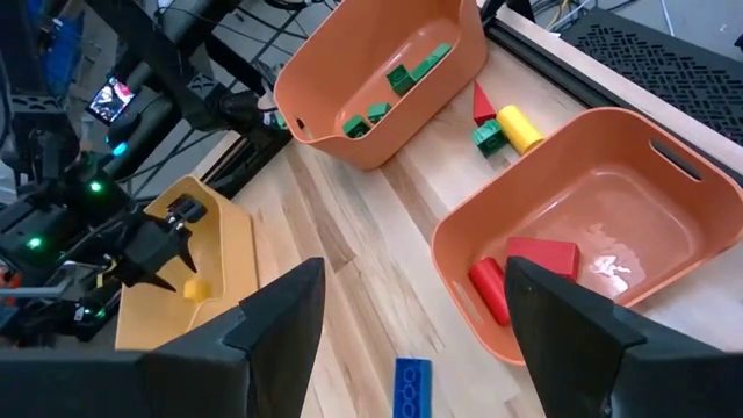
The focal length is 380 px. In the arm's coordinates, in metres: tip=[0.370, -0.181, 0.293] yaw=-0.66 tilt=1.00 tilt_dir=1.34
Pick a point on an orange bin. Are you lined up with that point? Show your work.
Orange bin: pixel (612, 191)
Going straight down, the gripper lands at: (571, 372)
Gap right in the image ≈ 0.073 m
Gap up in the image ≈ 0.153 m
Image right, in the arm's axes = (cos(yaw), sin(yaw)) = (cos(-0.66), sin(-0.66)) = (0.790, -0.613)
Image up, in the arm's axes = (-sin(yaw), cos(yaw)) = (0.613, 0.790)
Move = gap right × image right + gap up × image up = 0.073 × (0.790, -0.613) + 0.153 × (0.613, 0.790) = (0.151, 0.076) m
Target = tip + move = (0.370, -0.181) + (0.151, 0.076) = (0.521, -0.105) m
Distance to move = √(0.151² + 0.076²) = 0.169 m
Lined up (within 0.02 m)? 0.169 ≥ 0.02, so no
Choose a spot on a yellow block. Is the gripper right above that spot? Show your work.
Yellow block: pixel (525, 137)
Going straight down, the gripper lands at: (571, 372)
Gap right in the image ≈ 0.012 m (as if seen from straight overhead; perspective puts the point's pixel left of the landing spot)
Gap up in the image ≈ 0.226 m
Image right, in the arm's axes = (cos(yaw), sin(yaw)) = (cos(-0.66), sin(-0.66)) = (0.790, -0.613)
Image up, in the arm's axes = (-sin(yaw), cos(yaw)) = (0.613, 0.790)
Move = gap right × image right + gap up × image up = 0.012 × (0.790, -0.613) + 0.226 × (0.613, 0.790) = (0.148, 0.171) m
Target = tip + move = (0.370, -0.181) + (0.148, 0.171) = (0.518, -0.010) m
Distance to move = √(0.148² + 0.171²) = 0.226 m
Lined up (within 0.02 m)? 0.226 ≥ 0.02, so no
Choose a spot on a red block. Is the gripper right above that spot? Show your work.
Red block: pixel (555, 254)
Going straight down, the gripper lands at: (571, 372)
Gap right in the image ≈ 0.013 m (as if seen from straight overhead; perspective puts the point's pixel left of the landing spot)
Gap up in the image ≈ 0.094 m
Image right, in the arm's axes = (cos(yaw), sin(yaw)) = (cos(-0.66), sin(-0.66)) = (0.790, -0.613)
Image up, in the arm's axes = (-sin(yaw), cos(yaw)) = (0.613, 0.790)
Move = gap right × image right + gap up × image up = 0.013 × (0.790, -0.613) + 0.094 × (0.613, 0.790) = (0.068, 0.066) m
Target = tip + move = (0.370, -0.181) + (0.068, 0.066) = (0.438, -0.115) m
Distance to move = √(0.068² + 0.066²) = 0.095 m
Lined up (within 0.02 m)? 0.095 ≥ 0.02, so no
